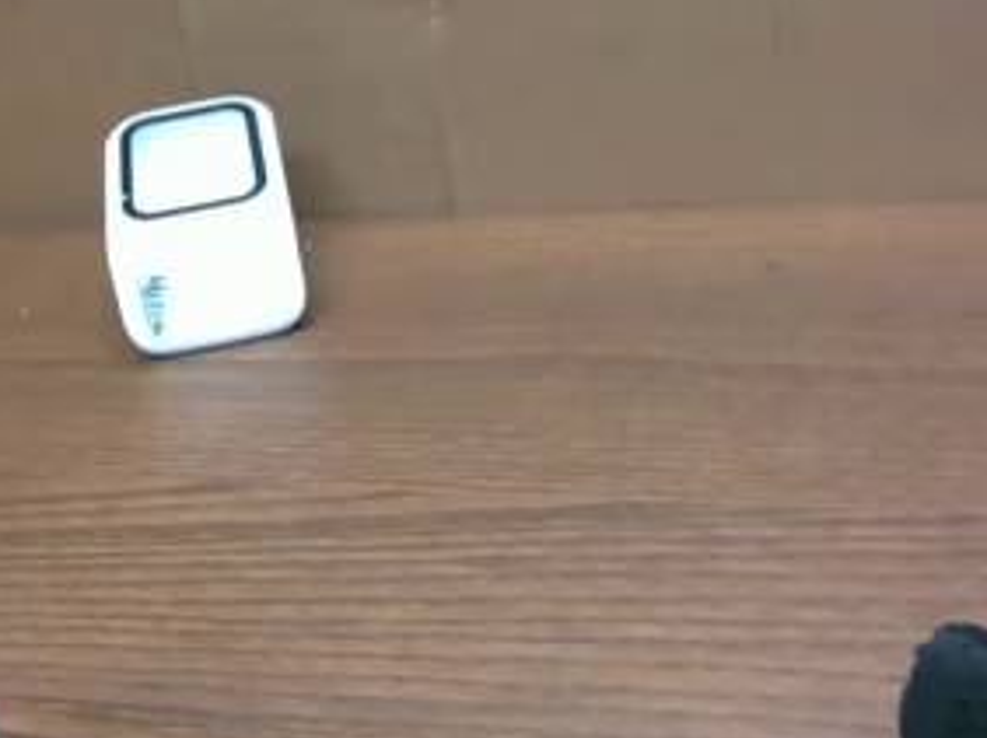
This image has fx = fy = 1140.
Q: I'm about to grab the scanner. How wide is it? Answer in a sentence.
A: The width across the scanner works out to 8.9 centimetres.
